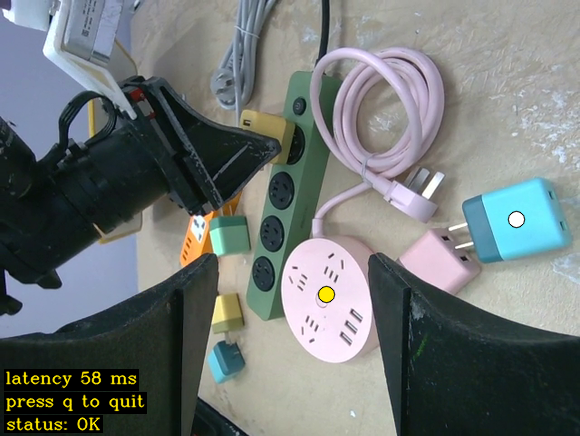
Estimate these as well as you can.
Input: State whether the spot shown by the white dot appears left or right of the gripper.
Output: right
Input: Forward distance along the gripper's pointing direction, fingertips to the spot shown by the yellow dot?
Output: 63 mm
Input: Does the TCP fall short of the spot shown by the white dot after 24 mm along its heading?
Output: yes
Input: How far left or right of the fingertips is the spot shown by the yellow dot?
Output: 28 mm right
